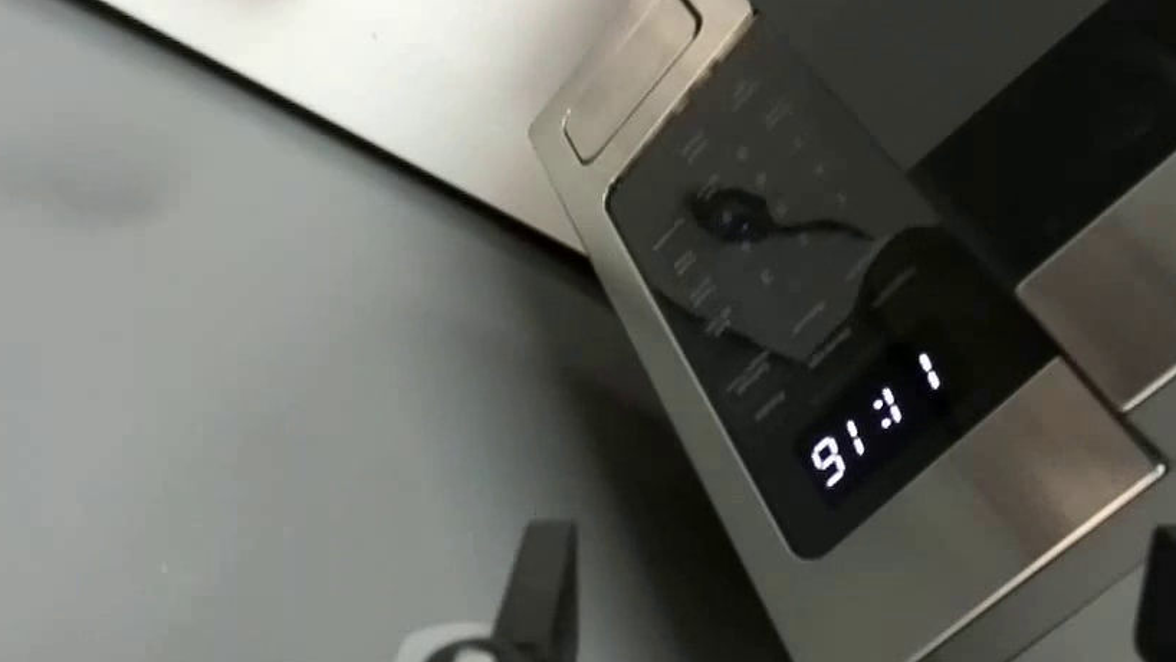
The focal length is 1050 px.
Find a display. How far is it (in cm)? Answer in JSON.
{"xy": [890, 412], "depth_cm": 27.6}
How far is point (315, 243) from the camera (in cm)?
40.9
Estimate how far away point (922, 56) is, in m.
0.27
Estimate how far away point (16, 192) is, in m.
0.34
